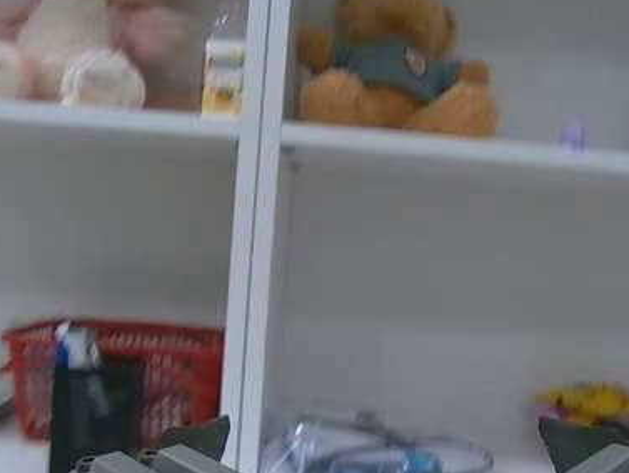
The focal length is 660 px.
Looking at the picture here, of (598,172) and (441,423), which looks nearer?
(598,172)

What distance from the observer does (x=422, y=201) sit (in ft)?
2.805

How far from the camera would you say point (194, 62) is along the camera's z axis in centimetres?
80.9

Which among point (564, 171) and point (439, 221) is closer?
point (564, 171)

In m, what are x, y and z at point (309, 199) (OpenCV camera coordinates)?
(-0.005, -0.047, 0.860)

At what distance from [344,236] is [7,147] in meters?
0.445

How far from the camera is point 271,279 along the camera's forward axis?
0.637 meters

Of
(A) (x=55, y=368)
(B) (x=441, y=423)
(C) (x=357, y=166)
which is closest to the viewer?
(A) (x=55, y=368)

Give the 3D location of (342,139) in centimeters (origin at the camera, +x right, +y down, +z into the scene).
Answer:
(2.7, -9.0, 61.8)

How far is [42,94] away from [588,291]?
70.0 centimetres

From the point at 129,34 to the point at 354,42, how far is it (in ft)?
0.836

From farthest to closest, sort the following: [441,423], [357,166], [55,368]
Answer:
[441,423] > [357,166] > [55,368]

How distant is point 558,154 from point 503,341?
12.76 inches

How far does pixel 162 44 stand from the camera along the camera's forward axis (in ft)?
2.439

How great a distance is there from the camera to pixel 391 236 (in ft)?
2.809

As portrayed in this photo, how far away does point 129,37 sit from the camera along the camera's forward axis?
2.470 feet

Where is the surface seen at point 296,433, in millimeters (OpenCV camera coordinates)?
(-18, 196, 639)

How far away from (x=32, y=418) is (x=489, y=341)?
556mm

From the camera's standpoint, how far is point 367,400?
856 millimetres

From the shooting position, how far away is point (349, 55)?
751 mm

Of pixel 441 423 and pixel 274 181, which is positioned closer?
pixel 274 181

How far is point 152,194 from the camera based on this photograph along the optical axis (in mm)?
865

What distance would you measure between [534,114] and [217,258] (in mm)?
454
